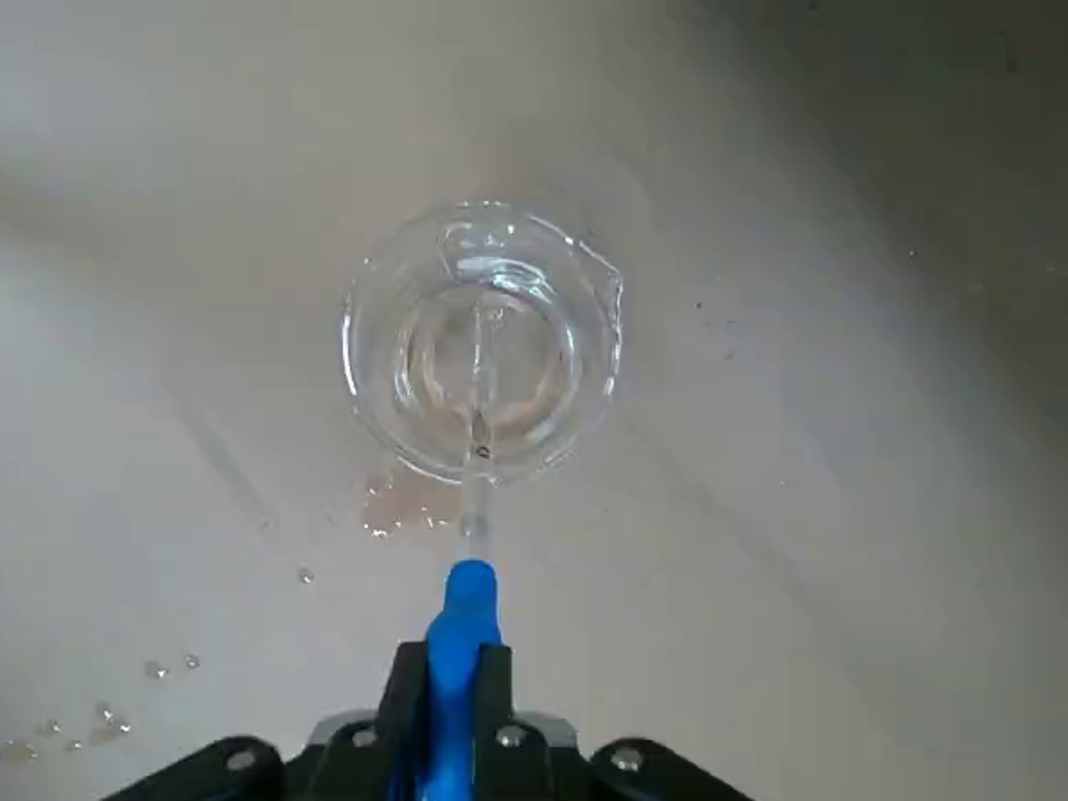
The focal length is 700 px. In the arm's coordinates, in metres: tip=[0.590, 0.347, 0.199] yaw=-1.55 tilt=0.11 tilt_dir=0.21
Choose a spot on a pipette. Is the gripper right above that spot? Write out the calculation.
Pipette: at (462, 622)
Where the gripper would land: (488, 539)
Error right in the image ≈ 0.001 m
Error up in the image ≈ 0.013 m (measured in the arm's xy plane; from this camera angle, the point appears below the landing spot)
Image right, in the arm's axes = (cos(yaw), sin(yaw)) = (cos(-1.55), sin(-1.55)) = (0.021, -1.000)
Image up, in the arm's axes = (-sin(yaw), cos(yaw)) = (1.000, 0.021)
Move = error right · image right + error up · image up = 0.001 · (0.021, -1.000) + 0.013 · (1.000, 0.021) = (0.013, -0.001) m
Target = tip + move = (0.590, 0.347) + (0.013, -0.001) = (0.603, 0.346) m
Length of the move = √(0.013² + (-0.001)²) = 0.013 m
Lined up (within 0.02 m)? 0.013 < 0.02, so yes
